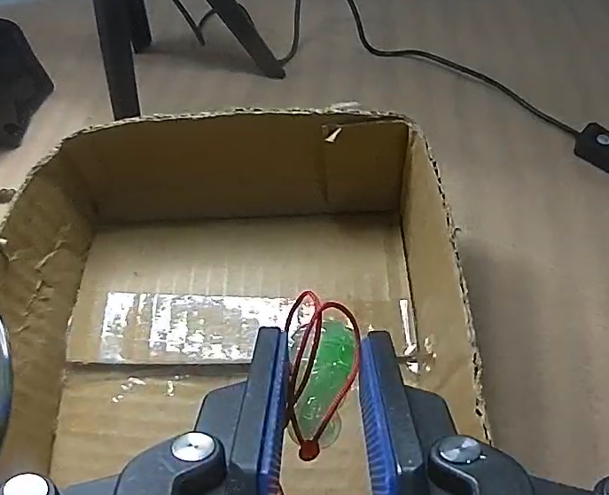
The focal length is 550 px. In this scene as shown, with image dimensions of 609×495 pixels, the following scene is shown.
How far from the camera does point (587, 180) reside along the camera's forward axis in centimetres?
26.4

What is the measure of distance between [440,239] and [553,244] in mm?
93

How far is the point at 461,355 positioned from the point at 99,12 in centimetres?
24.3

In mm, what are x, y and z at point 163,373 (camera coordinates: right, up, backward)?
(-60, -54, -222)

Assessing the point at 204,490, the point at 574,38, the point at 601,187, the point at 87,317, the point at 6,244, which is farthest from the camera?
the point at 574,38

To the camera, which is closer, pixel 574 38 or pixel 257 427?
pixel 257 427

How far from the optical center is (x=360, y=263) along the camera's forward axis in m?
0.243

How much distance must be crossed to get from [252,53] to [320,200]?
13.5 centimetres

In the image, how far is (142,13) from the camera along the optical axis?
350mm

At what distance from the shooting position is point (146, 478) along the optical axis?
75mm

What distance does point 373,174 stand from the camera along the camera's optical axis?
238 mm

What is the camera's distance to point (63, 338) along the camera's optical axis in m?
0.230

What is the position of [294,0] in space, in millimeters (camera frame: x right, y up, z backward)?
(-8, 191, -394)

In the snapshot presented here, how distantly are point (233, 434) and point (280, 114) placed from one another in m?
0.157

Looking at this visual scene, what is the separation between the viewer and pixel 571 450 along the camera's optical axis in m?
0.189

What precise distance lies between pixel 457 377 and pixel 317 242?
0.349 ft

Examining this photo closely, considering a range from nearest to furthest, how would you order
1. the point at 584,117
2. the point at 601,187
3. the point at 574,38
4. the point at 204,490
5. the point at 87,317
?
1. the point at 204,490
2. the point at 87,317
3. the point at 601,187
4. the point at 584,117
5. the point at 574,38

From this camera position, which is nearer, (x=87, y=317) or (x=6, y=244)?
(x=6, y=244)

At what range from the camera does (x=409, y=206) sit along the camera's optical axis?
230mm

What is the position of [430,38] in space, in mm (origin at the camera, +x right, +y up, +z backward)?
(87, 143, -349)

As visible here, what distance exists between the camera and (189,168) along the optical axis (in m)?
0.243

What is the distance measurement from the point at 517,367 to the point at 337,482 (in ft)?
0.288
